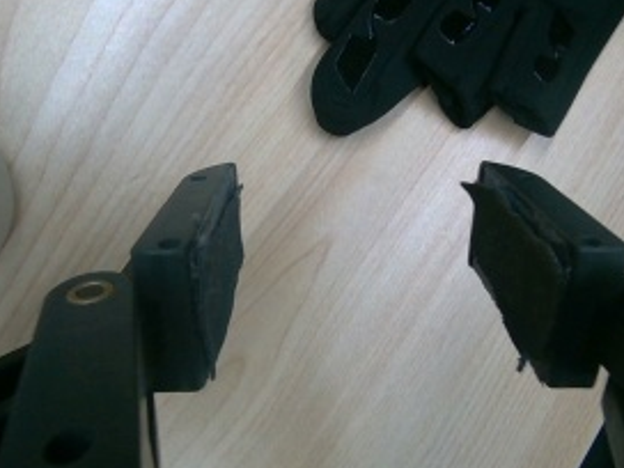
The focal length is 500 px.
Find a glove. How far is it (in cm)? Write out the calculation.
Pixel: (478, 17)
Edge pixels: (322, 35), (609, 35)
Span in the image = 609 - 322 = 287 px
True span ≈ 10.9 cm
Depth = focal length * true span / span in the image = 500 * 10.9 / 287 = 19.0 cm
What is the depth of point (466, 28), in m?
0.173
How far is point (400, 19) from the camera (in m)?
0.171
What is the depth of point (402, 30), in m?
0.170
